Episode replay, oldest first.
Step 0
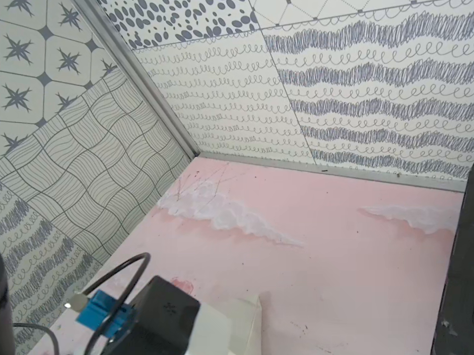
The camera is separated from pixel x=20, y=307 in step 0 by 75 cm.
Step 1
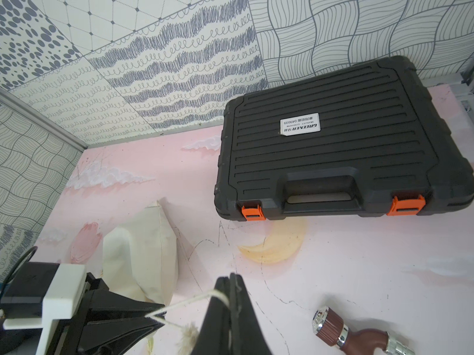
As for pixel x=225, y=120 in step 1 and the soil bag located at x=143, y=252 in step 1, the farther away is pixel x=225, y=120 in step 1.
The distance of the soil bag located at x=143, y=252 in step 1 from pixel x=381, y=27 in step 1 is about 59 cm.
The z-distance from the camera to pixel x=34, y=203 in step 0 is 75 cm.
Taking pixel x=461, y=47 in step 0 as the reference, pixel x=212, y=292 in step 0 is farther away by 22 cm.
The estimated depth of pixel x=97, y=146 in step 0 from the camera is 82 cm.
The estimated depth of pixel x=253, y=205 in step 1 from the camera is 35 cm.
